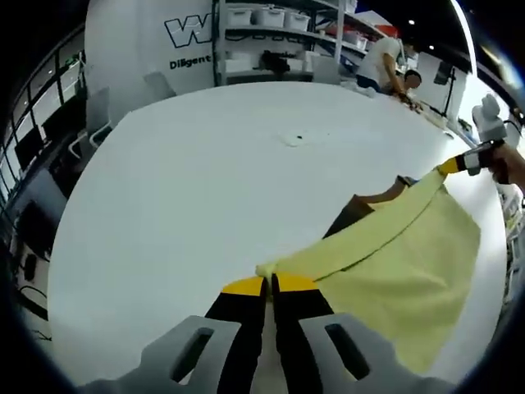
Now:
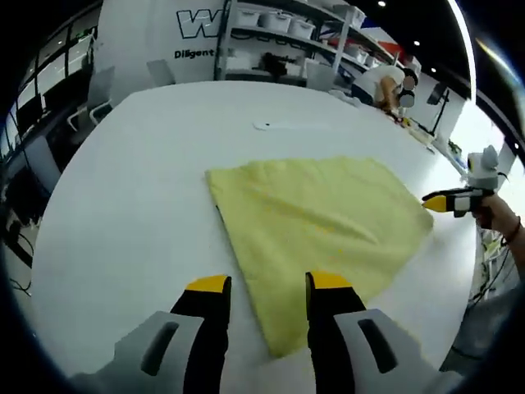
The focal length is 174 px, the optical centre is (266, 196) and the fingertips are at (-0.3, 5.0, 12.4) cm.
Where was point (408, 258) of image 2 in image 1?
[466, 293]
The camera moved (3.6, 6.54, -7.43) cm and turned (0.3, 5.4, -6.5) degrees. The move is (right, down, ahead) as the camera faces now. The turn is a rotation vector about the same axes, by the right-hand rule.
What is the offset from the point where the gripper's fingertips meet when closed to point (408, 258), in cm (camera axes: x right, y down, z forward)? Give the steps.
Same point in image 1: (466, 293)
Lens distortion: too large to triangulate
Estimated depth ~ 17.2 cm
Right of the camera ~ 19.9 cm
Down from the camera ~ 8.7 cm
From the fingertips = (right, down, depth) - fingertips = (19.9, 8.7, 17.2) - (-0.3, 5.0, 12.4) = (20.2, 3.7, 4.8) cm
If I closed now, would that point be between the fingertips? no
